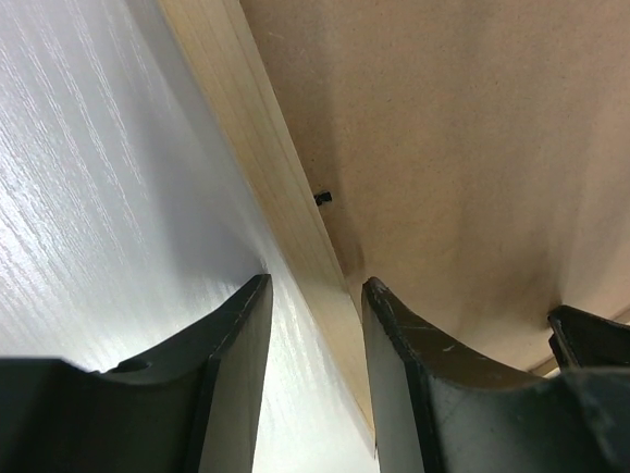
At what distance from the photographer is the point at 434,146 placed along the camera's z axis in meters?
0.142

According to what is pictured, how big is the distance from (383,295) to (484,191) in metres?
0.069

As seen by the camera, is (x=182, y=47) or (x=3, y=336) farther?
(x=3, y=336)

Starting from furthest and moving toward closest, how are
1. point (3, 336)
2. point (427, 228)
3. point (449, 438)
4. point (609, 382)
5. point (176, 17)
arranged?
point (427, 228), point (3, 336), point (176, 17), point (449, 438), point (609, 382)

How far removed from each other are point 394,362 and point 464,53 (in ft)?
0.312

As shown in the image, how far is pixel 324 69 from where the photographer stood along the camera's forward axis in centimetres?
11.3

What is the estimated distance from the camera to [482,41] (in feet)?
0.415

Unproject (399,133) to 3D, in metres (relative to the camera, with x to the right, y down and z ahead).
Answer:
(0.027, -0.033, 0.134)

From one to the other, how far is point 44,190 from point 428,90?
0.109 metres

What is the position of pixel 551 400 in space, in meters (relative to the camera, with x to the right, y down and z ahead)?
(0.019, 0.014, 0.035)

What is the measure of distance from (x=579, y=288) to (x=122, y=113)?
23.9cm

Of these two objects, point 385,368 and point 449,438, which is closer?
point 449,438

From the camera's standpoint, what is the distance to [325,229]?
0.137 metres

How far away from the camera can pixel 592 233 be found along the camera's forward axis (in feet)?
0.675

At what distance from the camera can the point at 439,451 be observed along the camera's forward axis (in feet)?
0.197

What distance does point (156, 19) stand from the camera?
0.301ft

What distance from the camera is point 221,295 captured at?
0.142m

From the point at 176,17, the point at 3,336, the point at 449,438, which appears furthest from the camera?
the point at 3,336

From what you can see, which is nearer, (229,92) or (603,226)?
(229,92)

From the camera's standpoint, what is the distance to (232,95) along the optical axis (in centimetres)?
10.2

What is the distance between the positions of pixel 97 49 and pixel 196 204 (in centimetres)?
4.5

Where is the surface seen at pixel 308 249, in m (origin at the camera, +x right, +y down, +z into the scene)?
(-0.002, 0.004, 0.138)

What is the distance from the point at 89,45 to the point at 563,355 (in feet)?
0.790
